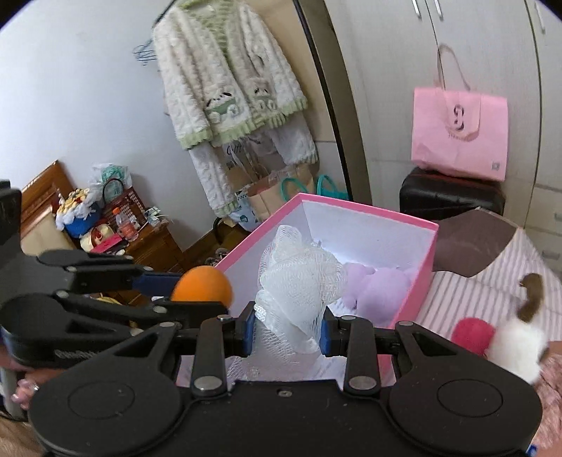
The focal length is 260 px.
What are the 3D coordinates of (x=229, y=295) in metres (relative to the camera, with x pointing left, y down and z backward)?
(0.038, 0.032, -0.178)

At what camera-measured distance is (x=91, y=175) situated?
1.065 meters

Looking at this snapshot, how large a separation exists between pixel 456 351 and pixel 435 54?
0.891 meters

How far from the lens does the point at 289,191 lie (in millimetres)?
1159

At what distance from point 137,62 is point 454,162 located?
155.7 centimetres

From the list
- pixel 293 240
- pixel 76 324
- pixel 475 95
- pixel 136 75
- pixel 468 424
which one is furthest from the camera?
pixel 136 75

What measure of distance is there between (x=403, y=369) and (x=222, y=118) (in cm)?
98.7

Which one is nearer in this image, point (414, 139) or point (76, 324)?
point (76, 324)

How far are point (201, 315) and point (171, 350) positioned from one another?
72 millimetres

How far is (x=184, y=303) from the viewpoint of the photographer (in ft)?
0.460

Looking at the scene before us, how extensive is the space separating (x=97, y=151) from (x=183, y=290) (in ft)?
4.517

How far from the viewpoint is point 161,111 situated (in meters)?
1.218

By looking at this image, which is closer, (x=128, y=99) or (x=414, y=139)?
(x=414, y=139)

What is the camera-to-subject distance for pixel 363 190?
1.244 metres

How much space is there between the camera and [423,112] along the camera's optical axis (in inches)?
25.24

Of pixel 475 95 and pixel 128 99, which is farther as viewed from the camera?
pixel 128 99

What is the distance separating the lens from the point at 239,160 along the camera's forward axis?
1495mm

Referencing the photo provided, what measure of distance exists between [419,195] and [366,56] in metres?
0.512

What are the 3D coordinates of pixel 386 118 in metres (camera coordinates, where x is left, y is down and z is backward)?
(-0.368, -0.469, -0.812)

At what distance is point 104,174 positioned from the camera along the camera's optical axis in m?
1.040

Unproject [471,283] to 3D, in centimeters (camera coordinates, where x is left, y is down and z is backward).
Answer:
(-25.8, 4.8, -29.1)

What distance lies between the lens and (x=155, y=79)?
3.648 feet

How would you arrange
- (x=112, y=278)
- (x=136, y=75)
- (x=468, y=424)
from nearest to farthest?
(x=468, y=424), (x=112, y=278), (x=136, y=75)
